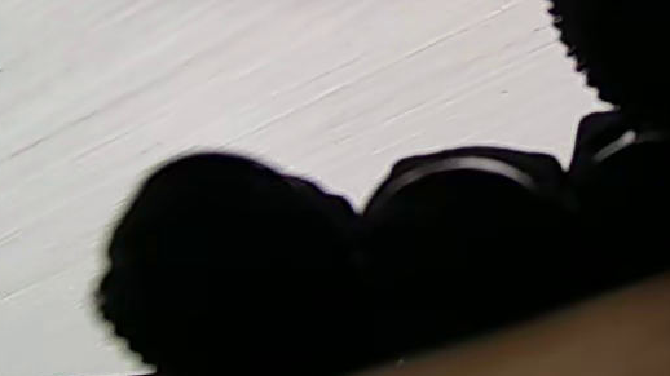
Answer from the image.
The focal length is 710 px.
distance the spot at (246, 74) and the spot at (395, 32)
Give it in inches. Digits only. 1.9
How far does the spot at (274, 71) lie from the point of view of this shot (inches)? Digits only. 8.9
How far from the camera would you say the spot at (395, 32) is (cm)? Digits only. 21.1
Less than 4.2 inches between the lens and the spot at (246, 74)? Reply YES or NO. NO
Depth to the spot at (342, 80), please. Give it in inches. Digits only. 9.3
